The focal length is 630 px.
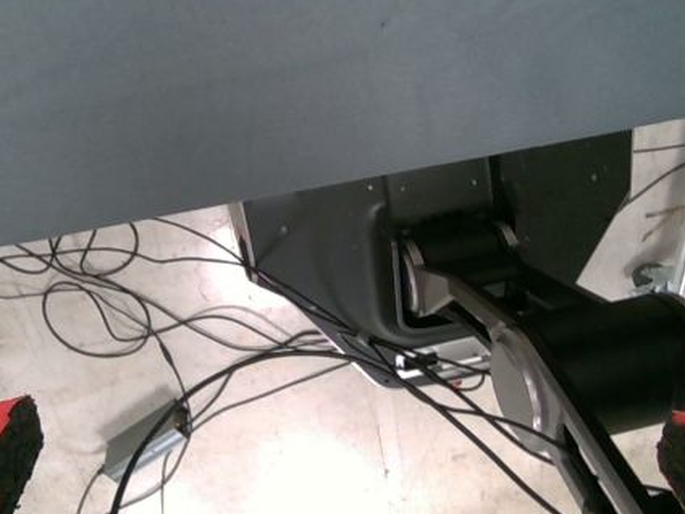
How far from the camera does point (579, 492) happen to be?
1.789 feet

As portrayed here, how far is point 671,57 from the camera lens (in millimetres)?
307

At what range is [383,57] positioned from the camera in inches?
10.86

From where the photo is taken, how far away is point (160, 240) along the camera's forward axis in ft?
4.177

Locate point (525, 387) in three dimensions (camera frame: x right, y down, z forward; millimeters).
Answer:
(171, 122, 602)

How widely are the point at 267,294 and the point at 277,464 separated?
1.824ft

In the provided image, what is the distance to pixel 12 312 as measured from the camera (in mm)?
1279

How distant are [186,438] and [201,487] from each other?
0.729 ft

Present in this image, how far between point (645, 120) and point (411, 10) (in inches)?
5.30

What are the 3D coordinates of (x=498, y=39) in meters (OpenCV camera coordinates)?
(0.068, -0.095, 0.284)

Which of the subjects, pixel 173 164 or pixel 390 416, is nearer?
pixel 173 164

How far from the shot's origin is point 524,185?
102.8 cm

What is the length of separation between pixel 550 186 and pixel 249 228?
0.486 m

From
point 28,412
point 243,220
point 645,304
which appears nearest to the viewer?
point 28,412

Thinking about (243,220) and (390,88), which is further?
(243,220)

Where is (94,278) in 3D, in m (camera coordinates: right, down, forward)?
(-0.518, 0.045, 1.281)

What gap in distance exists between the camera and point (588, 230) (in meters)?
1.102

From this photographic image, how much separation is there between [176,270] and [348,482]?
84.9 cm

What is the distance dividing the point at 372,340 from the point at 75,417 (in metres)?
0.920

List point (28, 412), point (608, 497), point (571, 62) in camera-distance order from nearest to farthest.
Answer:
point (28, 412), point (571, 62), point (608, 497)

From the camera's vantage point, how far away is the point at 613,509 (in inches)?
20.73

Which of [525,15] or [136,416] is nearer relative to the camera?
[525,15]

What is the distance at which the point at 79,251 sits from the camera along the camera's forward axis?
123.7cm
